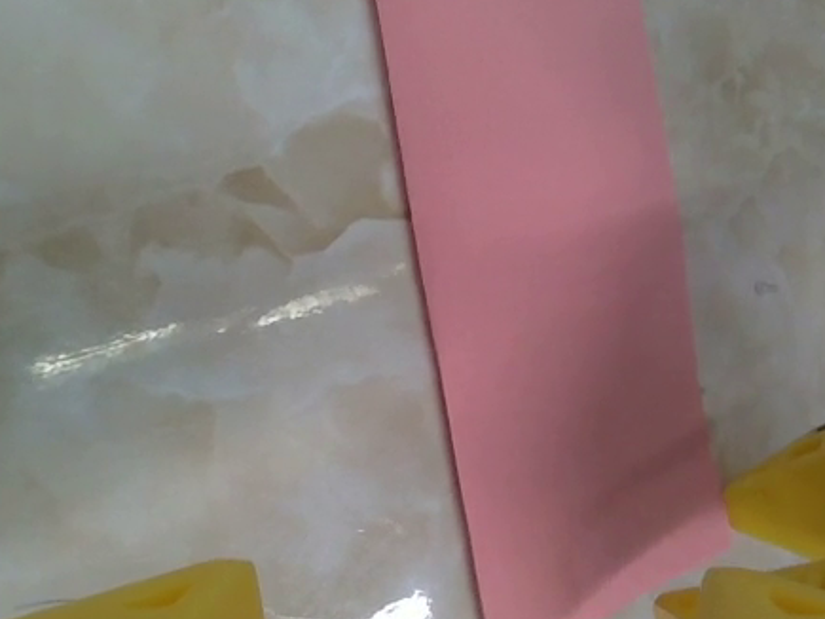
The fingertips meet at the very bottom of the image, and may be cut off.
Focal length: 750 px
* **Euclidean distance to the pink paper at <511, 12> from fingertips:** 15.4 cm
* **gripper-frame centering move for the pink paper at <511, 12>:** 0.7 cm right and 6.0 cm up
